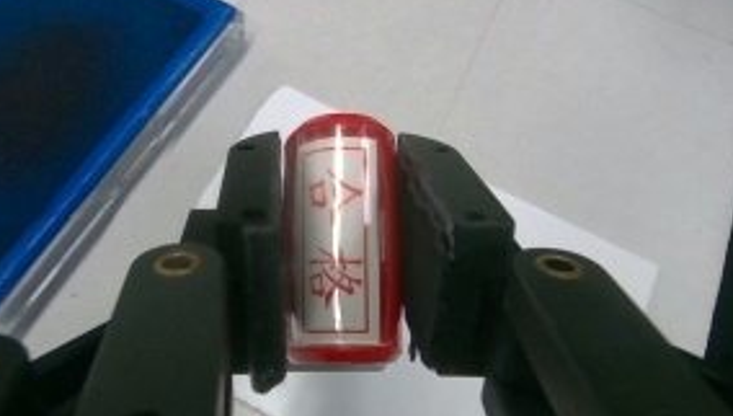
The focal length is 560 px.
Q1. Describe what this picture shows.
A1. A dark two-fingered gripper holds a red cylindrical stamp with a white label bearing red Chinese characters, above a sheet of white paper on a pale surface, with part of a blue ink pad in a clear case at the upper left.

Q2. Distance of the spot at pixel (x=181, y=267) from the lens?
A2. 7.9 centimeters

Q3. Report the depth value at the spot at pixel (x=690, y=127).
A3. 23.3 centimeters

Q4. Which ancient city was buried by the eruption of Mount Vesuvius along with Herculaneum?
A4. Pompeii

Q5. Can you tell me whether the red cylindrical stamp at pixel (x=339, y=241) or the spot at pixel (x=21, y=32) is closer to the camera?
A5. the red cylindrical stamp at pixel (x=339, y=241)

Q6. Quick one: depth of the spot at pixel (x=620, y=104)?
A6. 23.2 centimeters

